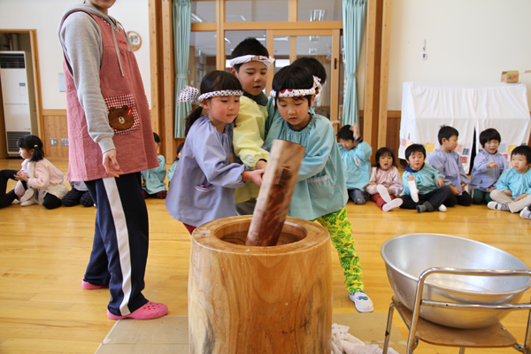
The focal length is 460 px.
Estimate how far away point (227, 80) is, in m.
1.804
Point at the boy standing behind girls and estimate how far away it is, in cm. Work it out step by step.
Pixel: (250, 114)
Opposite edges: (248, 213), (251, 38)
Span in pixels = √((251 − 248)² + (213 − 38)²) = 175 px
Physical span ≈ 77.2 cm
Distance = focal length × physical span / span in pixels = 460 × 77.2 / 175 = 202.9 cm
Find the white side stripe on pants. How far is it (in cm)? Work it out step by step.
Pixel: (120, 239)
Opposite edges: (111, 177), (129, 311)
Span in pixels = √((129 − 111)² + (311 − 177)²) = 135 px
Physical span ≈ 53.7 cm
Distance = focal length × physical span / span in pixels = 460 × 53.7 / 135 = 183.0 cm
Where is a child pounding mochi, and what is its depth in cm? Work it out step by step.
Pixel: (317, 170)
Opposite edges: (283, 67), (363, 311)
Span in pixels = √((363 − 283)² + (311 − 67)²) = 257 px
Physical span ≈ 109.2 cm
Distance = focal length × physical span / span in pixels = 460 × 109.2 / 257 = 195.5 cm
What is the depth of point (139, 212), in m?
1.864
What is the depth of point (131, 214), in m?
1.834
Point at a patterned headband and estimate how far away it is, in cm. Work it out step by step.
Pixel: (197, 96)
Opposite edges: (179, 96), (242, 92)
Span in pixels = √((242 − 179)² + (96 − 92)²) = 63 px
Physical span ≈ 27.6 cm
Distance = focal length × physical span / span in pixels = 460 × 27.6 / 63 = 201.5 cm
